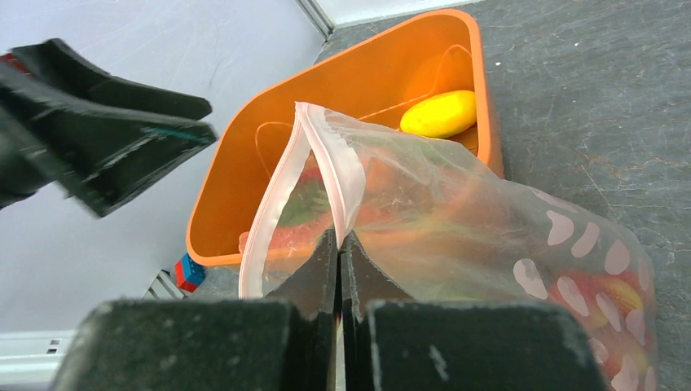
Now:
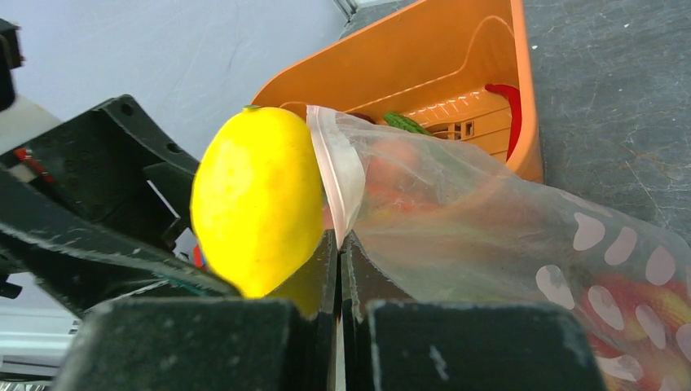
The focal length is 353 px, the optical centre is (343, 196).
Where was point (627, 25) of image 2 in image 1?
[576, 44]
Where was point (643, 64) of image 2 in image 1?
[592, 78]
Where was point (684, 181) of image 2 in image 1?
[630, 181]
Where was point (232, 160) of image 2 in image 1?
moved
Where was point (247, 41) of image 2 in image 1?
[227, 60]
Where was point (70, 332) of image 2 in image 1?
[48, 352]
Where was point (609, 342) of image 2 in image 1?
hidden
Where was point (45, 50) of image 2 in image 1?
hidden
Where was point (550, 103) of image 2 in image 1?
[513, 114]
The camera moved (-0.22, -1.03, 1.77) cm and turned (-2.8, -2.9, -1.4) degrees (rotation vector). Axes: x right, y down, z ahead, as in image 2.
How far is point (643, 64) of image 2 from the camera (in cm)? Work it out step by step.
Match in image 1: (592, 78)
Lens distortion: small
With the camera's turn undone = (592, 78) rotated by (2.8, 2.9, 1.4) degrees = (628, 60)
Parallax in x = 628 - 643 = -15 px
Pixels from centre = 628 - 343 = 285 px
Depth = (focal length * move right - pixels from centre * move ahead) / parallax = (353 * (-0.22) - 285 * 1.77) / (-15) = (-77.66 - 504.45) / (-15) = -582.11 / (-15) = 38.8 cm
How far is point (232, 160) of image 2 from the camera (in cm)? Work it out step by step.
Match in image 1: it moved, so can't triangulate
Estimated depth ≈ 15.0 cm
